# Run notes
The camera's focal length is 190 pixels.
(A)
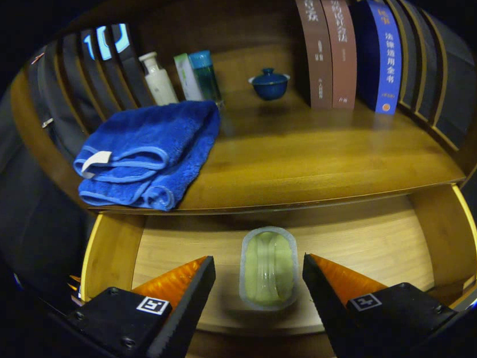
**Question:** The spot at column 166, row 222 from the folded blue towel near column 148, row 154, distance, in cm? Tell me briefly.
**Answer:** Estimated: 18.7 centimeters.

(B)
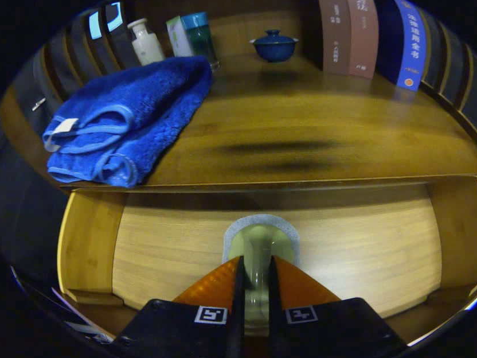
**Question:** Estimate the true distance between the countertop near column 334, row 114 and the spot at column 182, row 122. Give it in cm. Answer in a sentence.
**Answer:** I'd say 13.1 centimeters.

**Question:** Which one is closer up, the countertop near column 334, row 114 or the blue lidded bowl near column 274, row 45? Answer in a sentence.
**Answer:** The countertop is nearer.

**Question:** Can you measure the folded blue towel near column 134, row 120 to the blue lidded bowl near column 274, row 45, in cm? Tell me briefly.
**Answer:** roughly 21.5 centimeters

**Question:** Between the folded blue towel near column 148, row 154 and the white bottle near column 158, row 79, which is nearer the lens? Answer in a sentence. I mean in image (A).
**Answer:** It's the folded blue towel.

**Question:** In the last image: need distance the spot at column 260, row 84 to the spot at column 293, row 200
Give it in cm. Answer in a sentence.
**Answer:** It's about 16.2 centimeters.

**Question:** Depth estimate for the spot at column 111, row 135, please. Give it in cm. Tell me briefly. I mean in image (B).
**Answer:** Estimated at 11.4 centimeters.

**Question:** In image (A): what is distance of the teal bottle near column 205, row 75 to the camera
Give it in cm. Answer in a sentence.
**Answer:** It's 27.3 centimeters away.

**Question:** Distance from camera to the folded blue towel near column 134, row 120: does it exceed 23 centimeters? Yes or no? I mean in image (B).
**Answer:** No.

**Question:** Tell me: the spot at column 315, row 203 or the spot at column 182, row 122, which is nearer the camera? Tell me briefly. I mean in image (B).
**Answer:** Looks like the spot at column 182, row 122.

